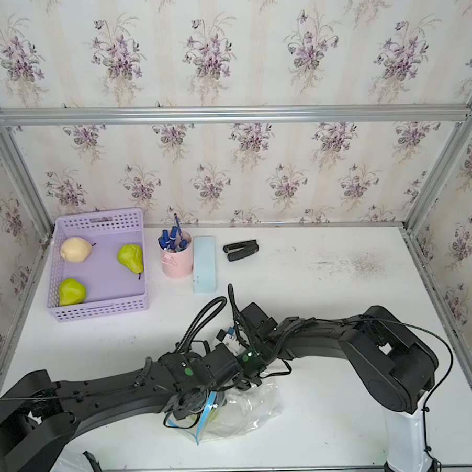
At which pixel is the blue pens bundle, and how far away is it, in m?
(174, 240), 1.074 m
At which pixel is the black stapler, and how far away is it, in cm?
(241, 249), 113.4 cm
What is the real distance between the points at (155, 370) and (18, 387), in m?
0.186
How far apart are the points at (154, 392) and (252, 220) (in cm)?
81.6
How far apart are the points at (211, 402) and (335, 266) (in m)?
0.610
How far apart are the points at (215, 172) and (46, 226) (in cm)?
56.6
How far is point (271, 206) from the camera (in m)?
1.227
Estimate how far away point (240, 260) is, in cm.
113.9
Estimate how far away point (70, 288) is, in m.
1.000
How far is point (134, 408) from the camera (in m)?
0.524
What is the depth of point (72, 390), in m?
0.470
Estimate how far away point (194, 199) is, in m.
1.197
